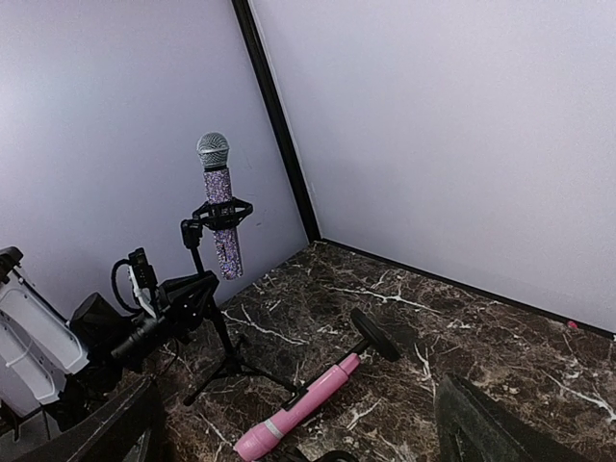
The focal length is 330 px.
Between point (470,423) and point (468,339), which is further from where the shot was taken? Answer: Point (468,339)
What's the z-distance of point (303,434) from the camera? Answer: Roughly 43.5 cm
What's the spatial distance between point (303,434) and point (561,393)? Answer: Roughly 39.7 cm
